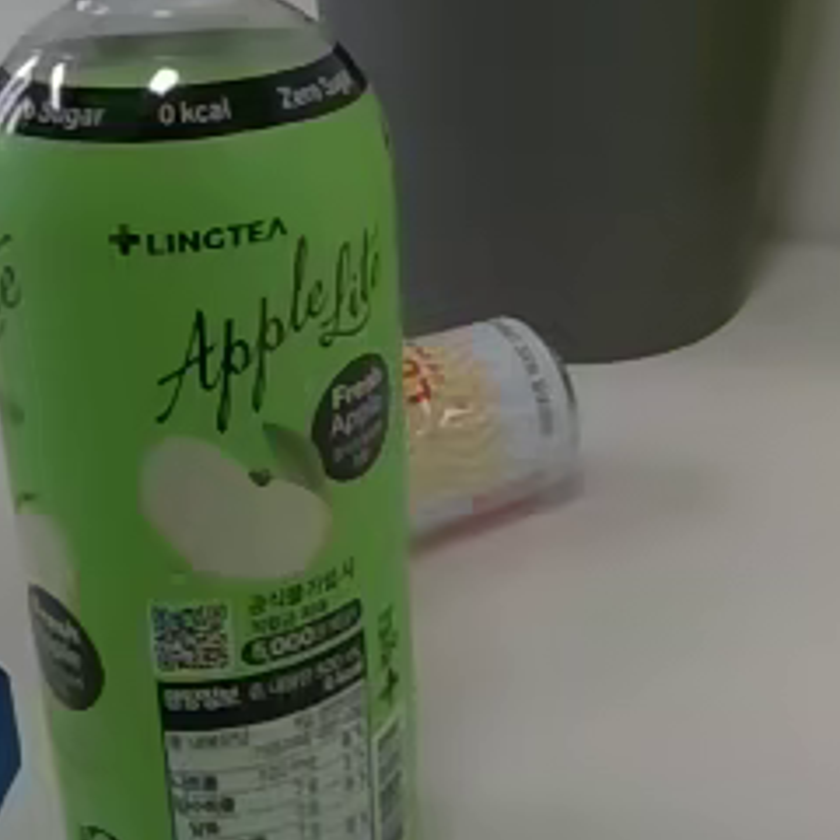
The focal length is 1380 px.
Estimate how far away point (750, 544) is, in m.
0.388
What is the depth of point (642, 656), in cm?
34.0
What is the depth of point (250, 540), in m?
0.200
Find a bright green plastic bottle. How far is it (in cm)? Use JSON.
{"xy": [187, 239], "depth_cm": 18.1}
